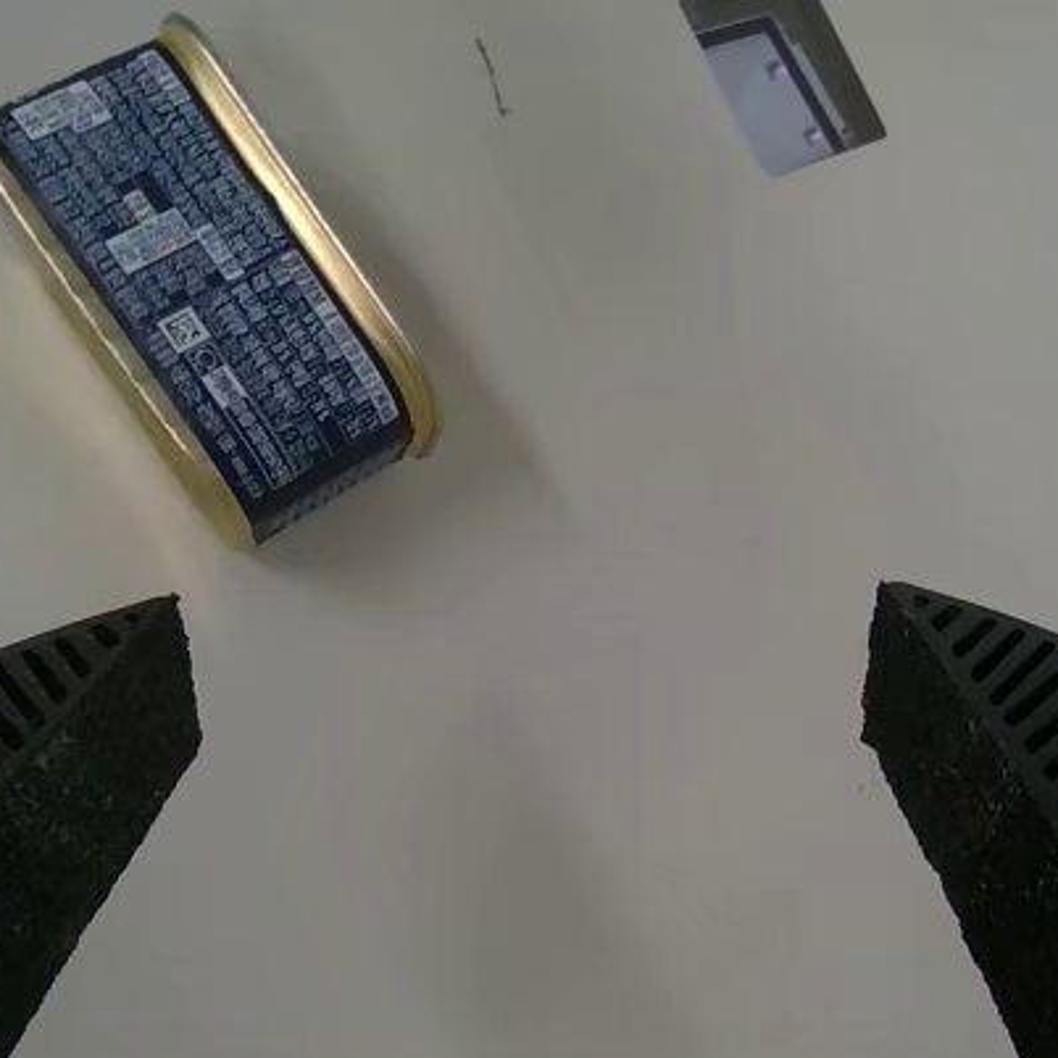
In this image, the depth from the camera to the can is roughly 199 millimetres.
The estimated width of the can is 52 millimetres.
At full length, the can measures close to 93 millimetres.
